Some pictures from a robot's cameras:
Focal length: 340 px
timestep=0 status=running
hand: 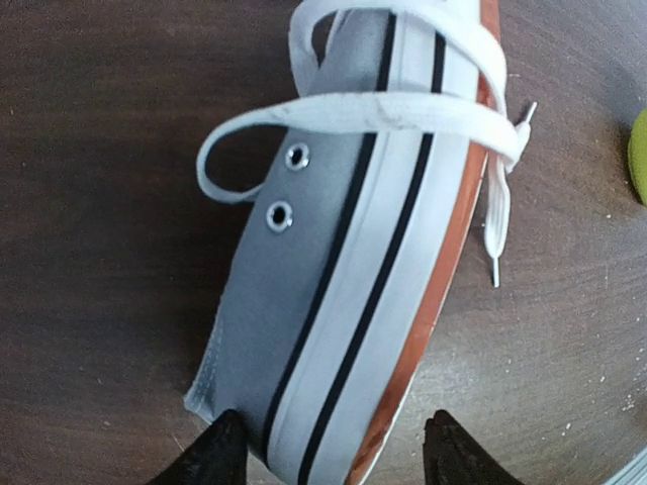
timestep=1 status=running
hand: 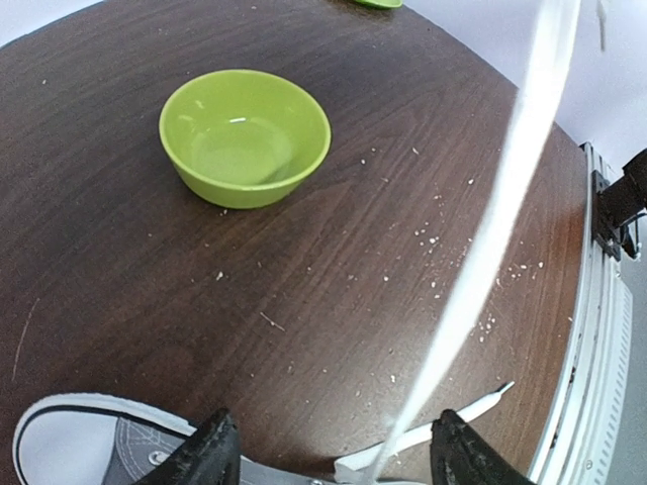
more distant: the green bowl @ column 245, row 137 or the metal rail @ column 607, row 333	the metal rail
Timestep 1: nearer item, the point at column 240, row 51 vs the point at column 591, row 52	the point at column 240, row 51
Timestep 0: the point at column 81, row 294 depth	10.7 cm
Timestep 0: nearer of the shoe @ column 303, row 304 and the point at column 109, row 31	the shoe @ column 303, row 304
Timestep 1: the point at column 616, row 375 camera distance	28.6 cm
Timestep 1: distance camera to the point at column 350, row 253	24.5 cm
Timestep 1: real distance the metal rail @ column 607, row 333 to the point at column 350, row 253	33.6 cm
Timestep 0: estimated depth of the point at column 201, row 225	12.0 cm
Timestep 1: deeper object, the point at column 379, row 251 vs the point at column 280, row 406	the point at column 379, row 251
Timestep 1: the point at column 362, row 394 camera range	20.3 cm
